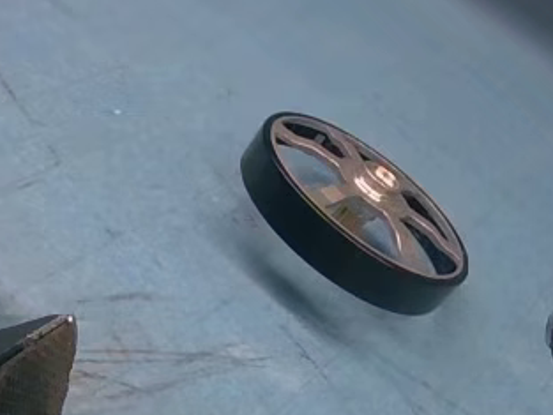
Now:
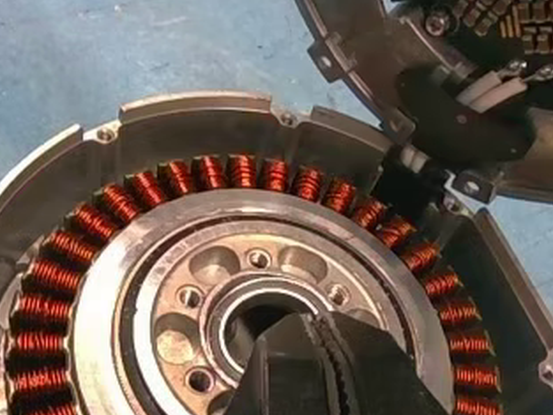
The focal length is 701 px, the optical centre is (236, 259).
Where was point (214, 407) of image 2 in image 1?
out of view
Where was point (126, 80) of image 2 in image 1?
out of view
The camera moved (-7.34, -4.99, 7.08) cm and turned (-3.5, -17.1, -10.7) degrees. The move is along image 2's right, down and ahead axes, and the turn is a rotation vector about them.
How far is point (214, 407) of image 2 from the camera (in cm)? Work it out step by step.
Match in image 1: out of view, so can't triangulate
Estimated depth ≈ 10.9 cm
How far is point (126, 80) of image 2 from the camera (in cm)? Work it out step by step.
Match in image 1: out of view, so can't triangulate
Estimated depth ≈ 17.7 cm
